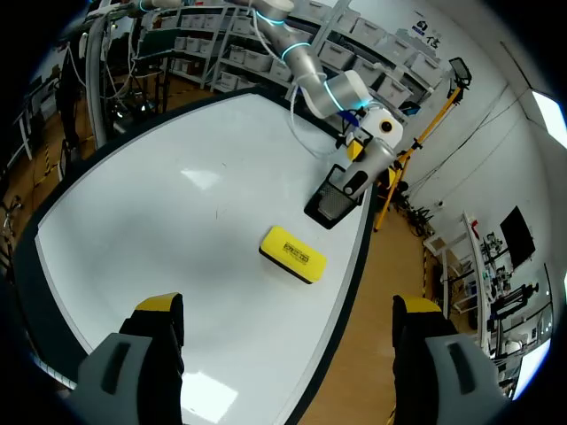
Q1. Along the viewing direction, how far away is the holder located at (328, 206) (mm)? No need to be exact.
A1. about 356 millimetres

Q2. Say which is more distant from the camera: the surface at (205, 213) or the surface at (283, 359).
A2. the surface at (205, 213)

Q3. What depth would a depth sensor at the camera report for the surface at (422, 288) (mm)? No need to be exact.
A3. about 1557 millimetres

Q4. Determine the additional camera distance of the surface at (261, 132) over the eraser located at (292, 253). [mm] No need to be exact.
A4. about 206 millimetres

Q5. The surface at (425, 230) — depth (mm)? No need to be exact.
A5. about 2194 millimetres

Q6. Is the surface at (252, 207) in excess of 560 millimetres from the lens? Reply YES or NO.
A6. NO

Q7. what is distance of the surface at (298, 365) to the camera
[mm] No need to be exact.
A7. about 216 millimetres

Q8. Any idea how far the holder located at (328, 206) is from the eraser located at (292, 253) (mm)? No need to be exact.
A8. about 122 millimetres

